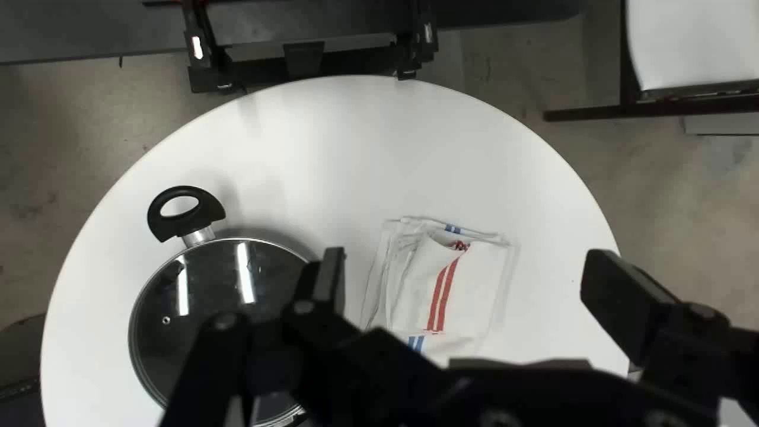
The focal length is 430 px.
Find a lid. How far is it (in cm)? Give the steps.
Position in the image: (233, 274)
Endpoints: (132, 361), (277, 245)
Size in pixels = √((277 - 132)² + (361 - 245)²) = 186 px
Physical size ≈ 22.5 cm
Distance from the camera = focal length × physical size / size in pixels = 430 × 22.5 / 186 = 52.0 cm
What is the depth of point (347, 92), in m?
0.593
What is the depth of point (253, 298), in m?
0.571
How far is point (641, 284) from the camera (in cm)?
13.1
